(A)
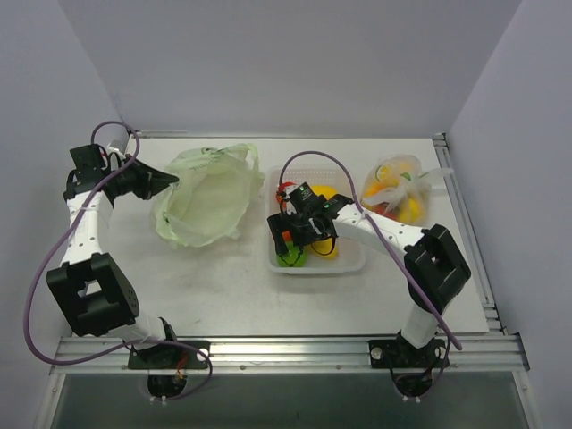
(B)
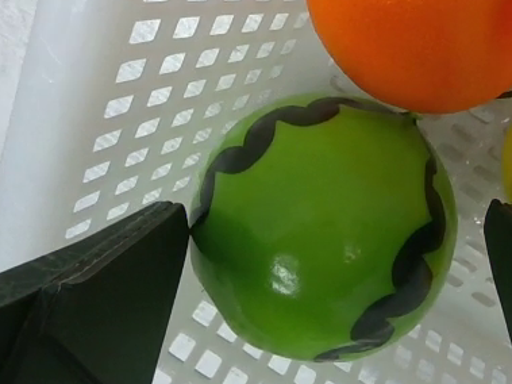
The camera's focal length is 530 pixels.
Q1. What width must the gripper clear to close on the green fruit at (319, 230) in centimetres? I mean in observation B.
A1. 7.0

